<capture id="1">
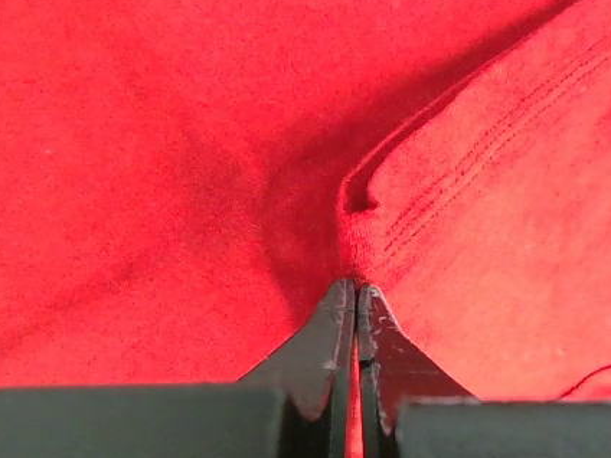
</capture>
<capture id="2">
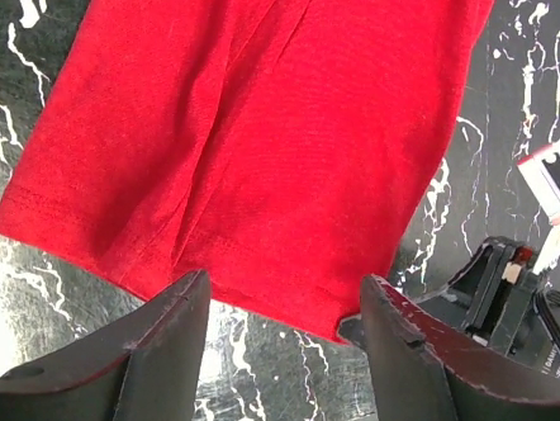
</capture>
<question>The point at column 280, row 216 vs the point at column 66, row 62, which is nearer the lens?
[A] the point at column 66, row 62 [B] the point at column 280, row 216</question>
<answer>A</answer>
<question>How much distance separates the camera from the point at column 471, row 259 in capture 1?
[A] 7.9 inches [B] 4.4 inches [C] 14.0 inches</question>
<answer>A</answer>
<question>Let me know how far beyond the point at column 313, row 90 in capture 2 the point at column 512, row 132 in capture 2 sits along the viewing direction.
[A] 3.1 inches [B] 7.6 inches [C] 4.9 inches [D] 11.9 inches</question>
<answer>A</answer>
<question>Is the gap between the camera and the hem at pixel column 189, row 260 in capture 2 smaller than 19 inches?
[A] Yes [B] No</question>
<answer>A</answer>
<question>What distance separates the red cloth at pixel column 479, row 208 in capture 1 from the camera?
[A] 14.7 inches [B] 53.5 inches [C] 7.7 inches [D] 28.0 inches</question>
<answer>C</answer>
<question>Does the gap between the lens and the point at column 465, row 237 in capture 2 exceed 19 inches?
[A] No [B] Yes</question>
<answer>A</answer>
